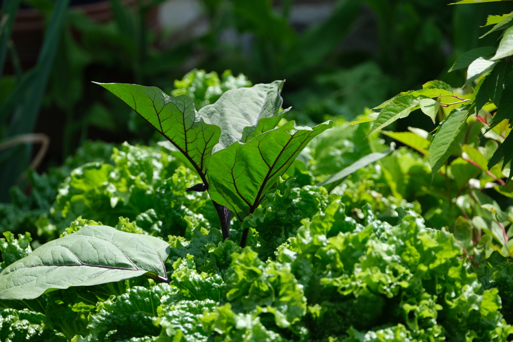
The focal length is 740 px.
nearer item, the eggplant plant at pixel 227,142 vs pixel 279,285: pixel 279,285
nearer item, pixel 387,171 vs pixel 281,233: pixel 281,233
nearer item, pixel 71,189 vs the pale leaf underside at pixel 256,166: pale leaf underside at pixel 256,166
the pale leaf underside at pixel 256,166 → the eggplant plant at pixel 227,142 length (cm): 6.4
